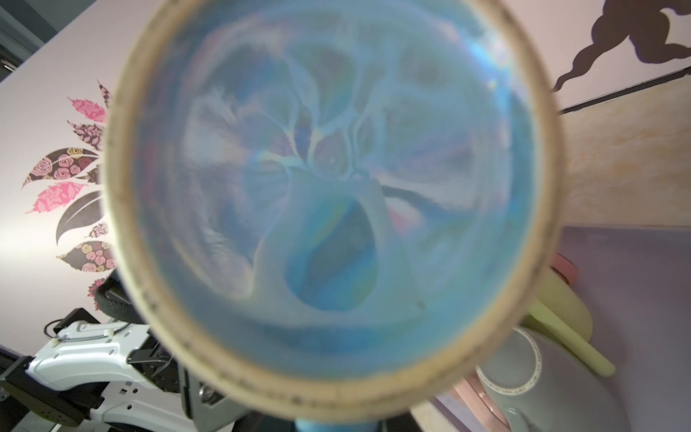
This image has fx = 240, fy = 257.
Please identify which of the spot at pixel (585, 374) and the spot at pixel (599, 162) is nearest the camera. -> The spot at pixel (585, 374), by the look of it.
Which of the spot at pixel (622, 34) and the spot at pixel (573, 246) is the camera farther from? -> I think the spot at pixel (622, 34).
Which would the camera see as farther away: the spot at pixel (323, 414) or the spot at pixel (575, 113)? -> The spot at pixel (575, 113) is deeper.
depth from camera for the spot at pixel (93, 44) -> Somewhere near 63.0 centimetres.
